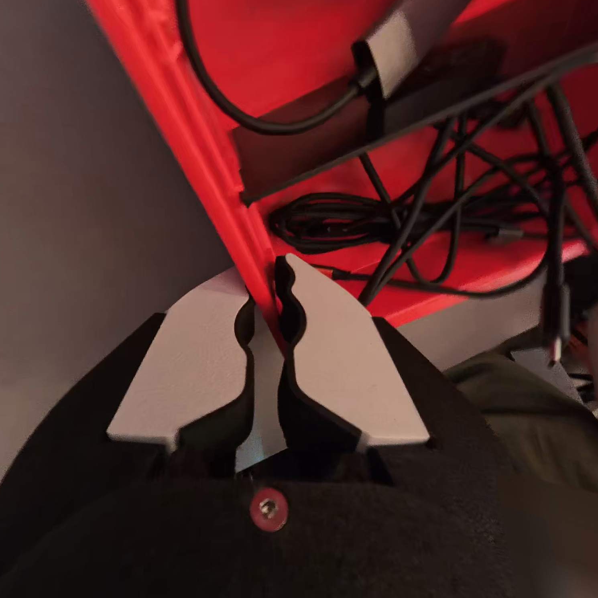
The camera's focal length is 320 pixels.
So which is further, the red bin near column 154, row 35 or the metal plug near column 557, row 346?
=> The more distant is the metal plug.
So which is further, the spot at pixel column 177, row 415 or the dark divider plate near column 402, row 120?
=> The more distant is the dark divider plate near column 402, row 120.
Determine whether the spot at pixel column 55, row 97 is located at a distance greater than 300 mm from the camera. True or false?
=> false
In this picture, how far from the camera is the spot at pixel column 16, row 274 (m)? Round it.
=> 0.17 m or so.
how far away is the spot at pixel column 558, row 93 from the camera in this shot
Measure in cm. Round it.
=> Roughly 13 cm.
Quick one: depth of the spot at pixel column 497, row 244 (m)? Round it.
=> 0.21 m.
